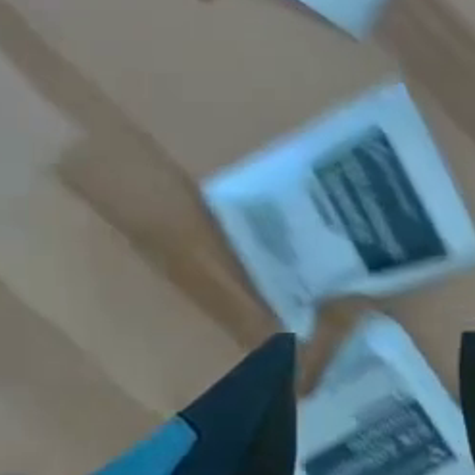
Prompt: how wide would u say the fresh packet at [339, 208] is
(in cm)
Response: 5.7 cm.

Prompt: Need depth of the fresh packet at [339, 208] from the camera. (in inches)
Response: 6.3 in.

